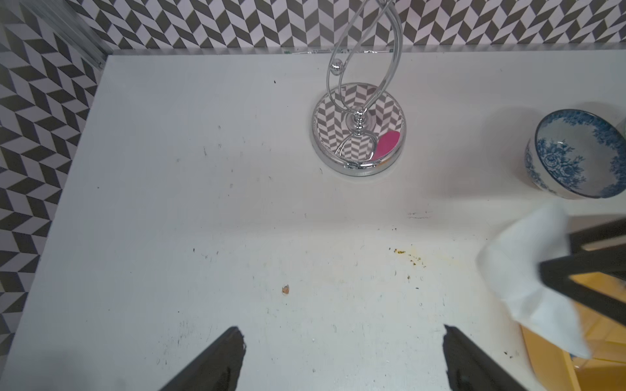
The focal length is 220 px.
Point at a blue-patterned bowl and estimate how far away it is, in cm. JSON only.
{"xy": [576, 152], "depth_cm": 31.6}
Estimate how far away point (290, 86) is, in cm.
39.0
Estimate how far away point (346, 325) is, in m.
0.27
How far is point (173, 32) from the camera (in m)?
0.39
